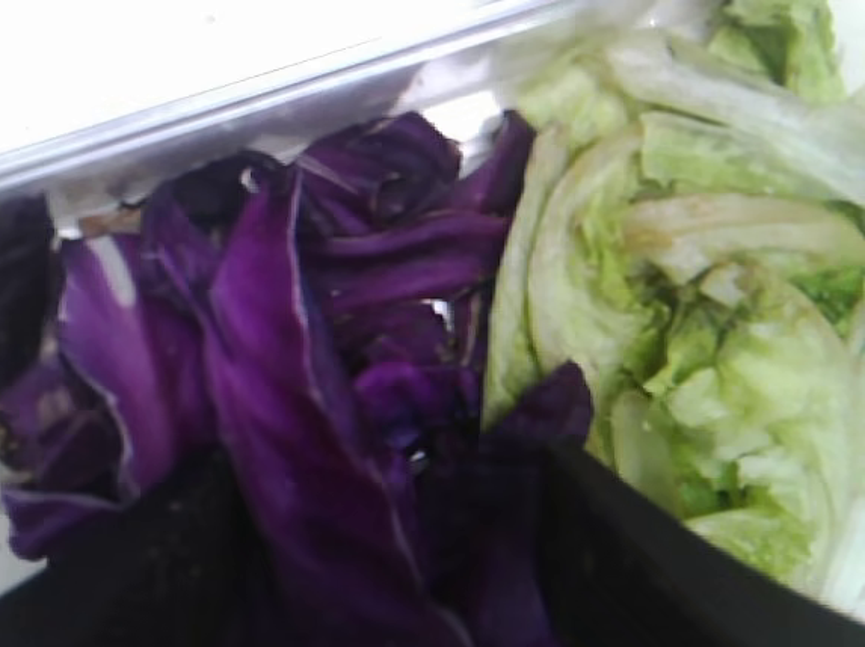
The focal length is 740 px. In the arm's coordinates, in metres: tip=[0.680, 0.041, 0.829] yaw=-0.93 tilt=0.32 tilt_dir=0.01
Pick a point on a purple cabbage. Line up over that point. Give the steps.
Purple cabbage: pixel (308, 407)
Spot straight below the gripper: (389, 497)
Gap right in the picture ≈ -0.013 m
Gap up in the picture ≈ 0.017 m
Picture right, in the arm's axes = (cos(yaw), sin(yaw)) = (cos(-0.93), sin(-0.93)) = (0.598, -0.802)
Picture up, in the arm's axes = (-sin(yaw), cos(yaw)) = (0.802, 0.598)
Move = gap right * picture right + gap up * picture up = -0.013 * (0.598, -0.802) + 0.017 * (0.802, 0.598) = (0.006, 0.021) m
Goal = tip + move = (0.680, 0.041) + (0.006, 0.021) = (0.686, 0.062) m
Length of the move = sqrt(0.006^2 + 0.021^2) = 0.022 m
Lined up already (within 0.02 m)? 0.022 >= 0.02, so no
